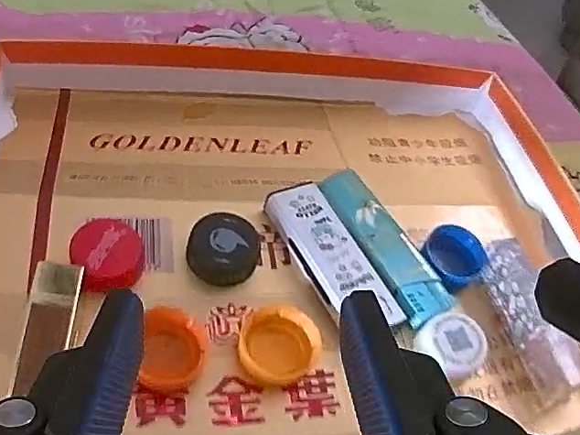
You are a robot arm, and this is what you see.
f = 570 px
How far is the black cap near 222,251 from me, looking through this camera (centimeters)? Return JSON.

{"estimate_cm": 22.2}

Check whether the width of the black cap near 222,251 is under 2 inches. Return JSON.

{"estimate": true}

